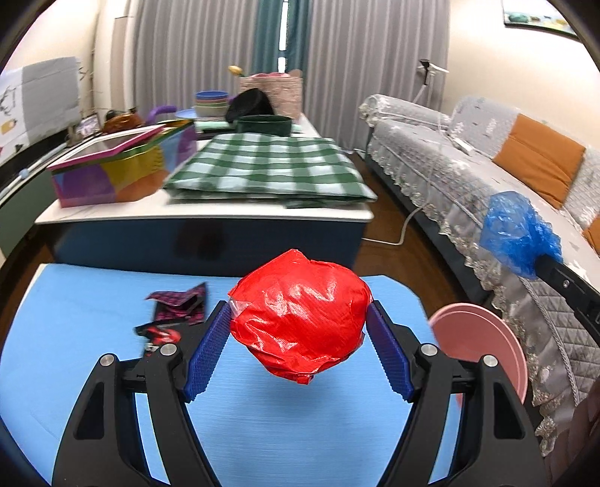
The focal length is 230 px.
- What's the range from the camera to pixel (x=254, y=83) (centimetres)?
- 60.7 centimetres
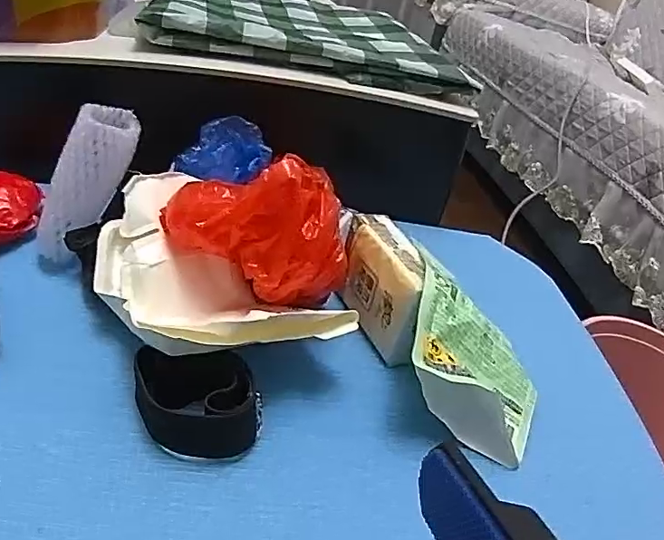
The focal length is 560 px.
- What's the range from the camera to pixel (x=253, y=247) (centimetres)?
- 27.4 centimetres
